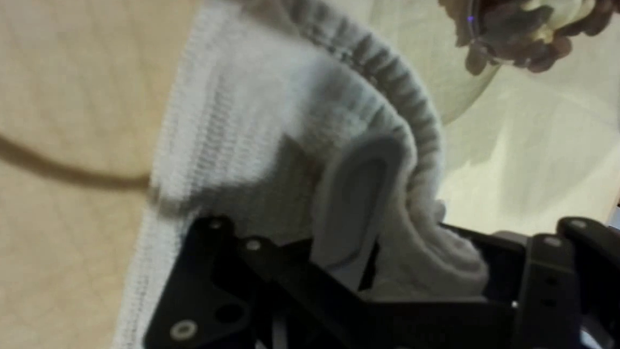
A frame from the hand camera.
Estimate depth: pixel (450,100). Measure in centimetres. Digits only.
18.9
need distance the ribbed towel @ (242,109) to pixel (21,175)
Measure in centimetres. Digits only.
6.7
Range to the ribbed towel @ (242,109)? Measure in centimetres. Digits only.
14.0
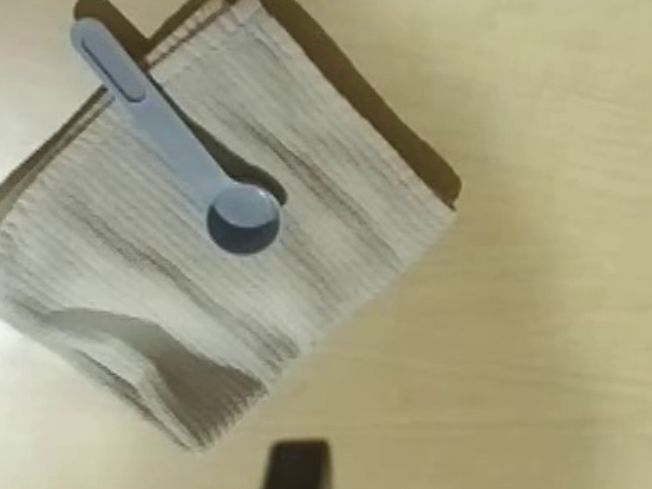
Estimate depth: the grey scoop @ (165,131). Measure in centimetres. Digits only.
63.8
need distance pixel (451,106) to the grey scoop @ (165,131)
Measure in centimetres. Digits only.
15.4
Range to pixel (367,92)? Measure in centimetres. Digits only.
66.5
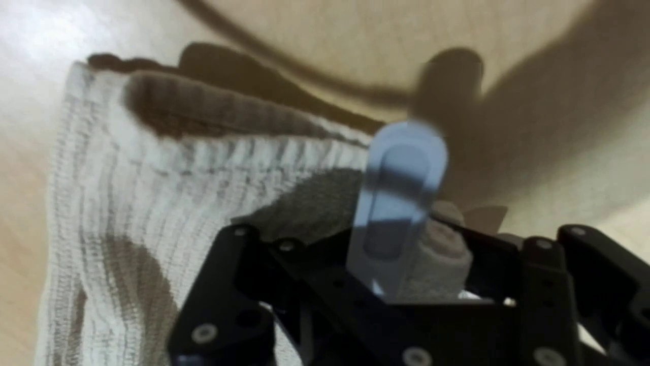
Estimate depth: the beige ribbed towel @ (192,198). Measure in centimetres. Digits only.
12.3
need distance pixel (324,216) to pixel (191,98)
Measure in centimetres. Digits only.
6.1
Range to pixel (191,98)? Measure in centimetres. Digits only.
11.5
